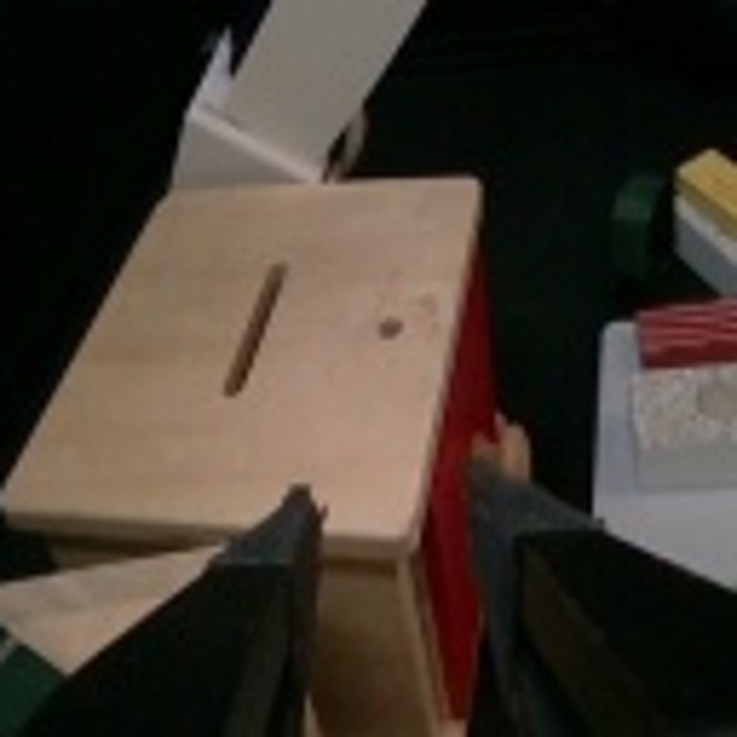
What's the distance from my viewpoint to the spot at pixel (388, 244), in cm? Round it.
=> 33
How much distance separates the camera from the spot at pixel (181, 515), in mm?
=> 273
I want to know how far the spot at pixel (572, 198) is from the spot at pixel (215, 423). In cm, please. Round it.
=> 27
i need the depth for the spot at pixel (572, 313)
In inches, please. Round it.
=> 17
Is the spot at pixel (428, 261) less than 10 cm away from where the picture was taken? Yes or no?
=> No
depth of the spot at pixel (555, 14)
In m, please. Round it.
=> 0.62
